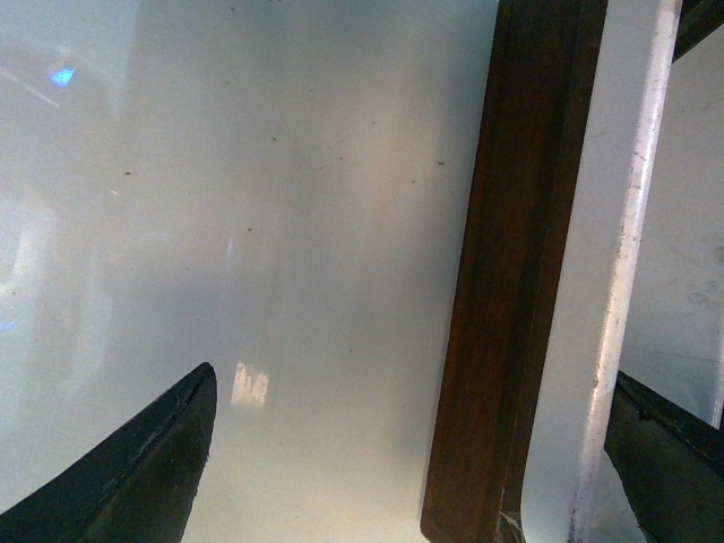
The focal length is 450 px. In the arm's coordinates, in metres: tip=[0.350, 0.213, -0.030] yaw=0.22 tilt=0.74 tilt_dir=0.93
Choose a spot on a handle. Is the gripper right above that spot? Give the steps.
Handle: at (600, 284)
Going straight down, the gripper lands at: (214, 305)
Offset right in the image ≈ 0.023 m
Offset up in the image ≈ 0.024 m
Image right, in the arm's axes = (cos(yaw), sin(yaw)) = (cos(0.22), sin(0.22)) = (0.976, 0.218)
Image up, in the arm's axes = (-sin(yaw), cos(yaw)) = (-0.218, 0.976)
Move = offset right × image right + offset up × image up = 0.023 × (0.976, 0.218) + 0.024 × (-0.218, 0.976) = (0.017, 0.028) m
New position = tip + move = (0.350, 0.213) + (0.017, 0.028) = (0.367, 0.241) m
Length of the move = √(0.017² + 0.028²) = 0.033 m
Lined up (within 0.02 m)? 0.033 ≥ 0.02, so no
